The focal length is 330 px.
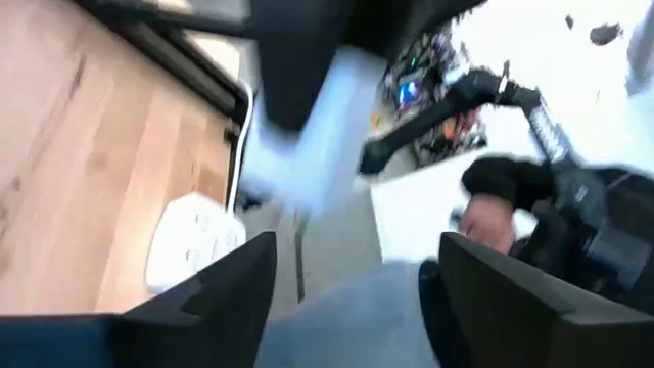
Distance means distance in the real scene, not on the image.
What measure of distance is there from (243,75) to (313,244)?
168.9cm

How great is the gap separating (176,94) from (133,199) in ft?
0.593

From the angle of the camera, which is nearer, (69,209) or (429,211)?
(69,209)

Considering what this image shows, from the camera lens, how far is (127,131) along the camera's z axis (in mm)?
379

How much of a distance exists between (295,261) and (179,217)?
1.665 metres

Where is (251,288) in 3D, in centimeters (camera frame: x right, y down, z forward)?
(-1.8, 2.4, 7.8)

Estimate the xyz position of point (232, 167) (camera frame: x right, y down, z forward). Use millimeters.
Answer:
(-153, -31, 523)

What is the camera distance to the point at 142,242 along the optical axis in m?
0.352

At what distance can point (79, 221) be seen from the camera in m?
0.305

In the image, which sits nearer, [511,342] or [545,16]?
[511,342]

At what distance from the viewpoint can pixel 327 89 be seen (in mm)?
102

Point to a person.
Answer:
(512, 204)

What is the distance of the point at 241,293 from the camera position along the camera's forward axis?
2.83 inches

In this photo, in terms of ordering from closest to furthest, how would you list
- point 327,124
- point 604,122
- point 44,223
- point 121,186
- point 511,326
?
1. point 511,326
2. point 327,124
3. point 44,223
4. point 121,186
5. point 604,122

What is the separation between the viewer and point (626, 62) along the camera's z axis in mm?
2918

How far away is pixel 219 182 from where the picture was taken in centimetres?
48.5

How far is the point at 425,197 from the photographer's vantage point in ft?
10.990

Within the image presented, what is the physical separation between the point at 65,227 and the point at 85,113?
12.4cm
